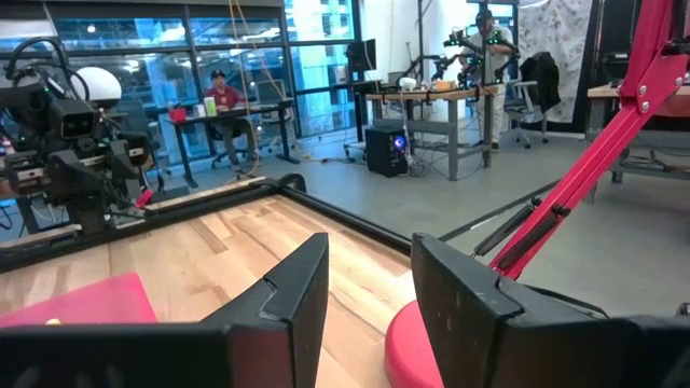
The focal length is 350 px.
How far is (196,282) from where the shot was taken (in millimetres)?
482

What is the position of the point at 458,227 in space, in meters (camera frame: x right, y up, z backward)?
(0.755, -0.219, -2.292)

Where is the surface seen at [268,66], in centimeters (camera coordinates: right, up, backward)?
(-94.5, 162.8, -444.3)

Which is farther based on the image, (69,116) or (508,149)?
(508,149)

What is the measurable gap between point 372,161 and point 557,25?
8.340 feet

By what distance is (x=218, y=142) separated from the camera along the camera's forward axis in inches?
166.74

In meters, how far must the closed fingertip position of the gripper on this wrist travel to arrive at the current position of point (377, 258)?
0.40

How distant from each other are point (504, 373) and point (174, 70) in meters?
4.76

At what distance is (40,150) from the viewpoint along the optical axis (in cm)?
50.1

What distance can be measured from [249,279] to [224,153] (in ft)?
13.22

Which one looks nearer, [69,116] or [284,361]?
[284,361]

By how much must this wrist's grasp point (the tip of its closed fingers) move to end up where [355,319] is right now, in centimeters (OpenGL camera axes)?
(0.2, -11.6, -26.8)

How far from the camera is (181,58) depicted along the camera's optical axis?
4.11m

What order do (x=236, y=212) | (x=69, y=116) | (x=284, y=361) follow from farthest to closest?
(x=236, y=212) > (x=69, y=116) > (x=284, y=361)

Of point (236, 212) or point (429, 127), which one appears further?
point (429, 127)

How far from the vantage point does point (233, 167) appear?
4.19m

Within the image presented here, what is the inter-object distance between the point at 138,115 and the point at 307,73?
2.10 metres

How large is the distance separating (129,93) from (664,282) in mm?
4852

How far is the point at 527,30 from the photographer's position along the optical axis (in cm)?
405.4

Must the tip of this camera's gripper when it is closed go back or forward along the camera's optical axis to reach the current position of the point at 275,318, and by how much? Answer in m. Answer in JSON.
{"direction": "back", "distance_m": 0.051}

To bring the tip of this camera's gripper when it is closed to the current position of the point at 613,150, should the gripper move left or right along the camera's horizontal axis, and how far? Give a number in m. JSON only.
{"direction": "right", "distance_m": 0.217}

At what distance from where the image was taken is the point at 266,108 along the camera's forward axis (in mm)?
4132

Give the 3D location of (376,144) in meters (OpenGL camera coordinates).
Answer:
(0.351, 0.520, -3.691)

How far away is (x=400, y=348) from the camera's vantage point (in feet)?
0.91

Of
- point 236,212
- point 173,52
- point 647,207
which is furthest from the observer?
point 173,52

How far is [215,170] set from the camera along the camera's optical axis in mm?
4169

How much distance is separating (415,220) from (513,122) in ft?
9.31
